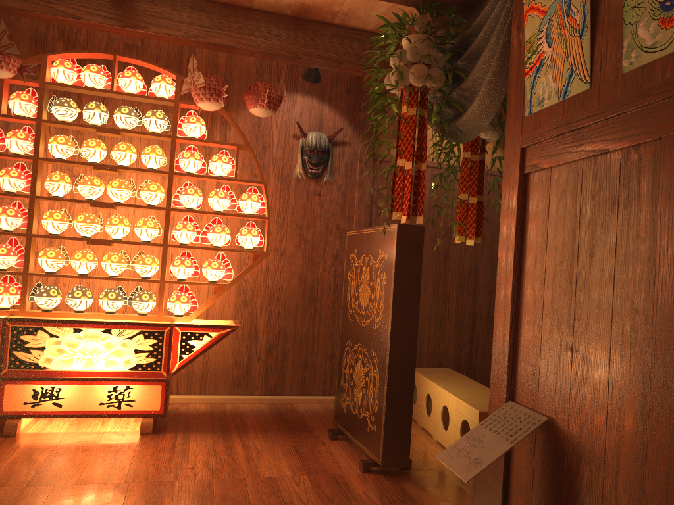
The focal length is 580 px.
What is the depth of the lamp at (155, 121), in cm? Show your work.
Edge pixels: (143, 121), (169, 121)
True size ≈ 16.4 cm
Size in the image = 169 - 143 = 26 px
Depth = focal length · true size / size in the image = 580 · 16.4 / 26 = 365.8 cm
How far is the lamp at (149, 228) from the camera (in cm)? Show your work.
Edge pixels: (136, 235), (159, 222)
True size ≈ 16.1 cm
Size in the image = √((159 - 136)² + (235 - 222)²) = 26 px
Depth = focal length · true size / size in the image = 580 · 16.1 / 26 = 359.2 cm
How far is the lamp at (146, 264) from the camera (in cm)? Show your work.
Edge pixels: (134, 256), (155, 273)
True size ≈ 16.8 cm
Size in the image = √((155 - 134)² + (273 - 256)²) = 27 px
Depth = focal length · true size / size in the image = 580 · 16.8 / 27 = 360.9 cm
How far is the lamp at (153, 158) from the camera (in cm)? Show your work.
Edge pixels: (140, 157), (166, 157)
True size ≈ 15.5 cm
Size in the image = 166 - 140 = 26 px
Depth = focal length · true size / size in the image = 580 · 15.5 / 26 = 345.8 cm
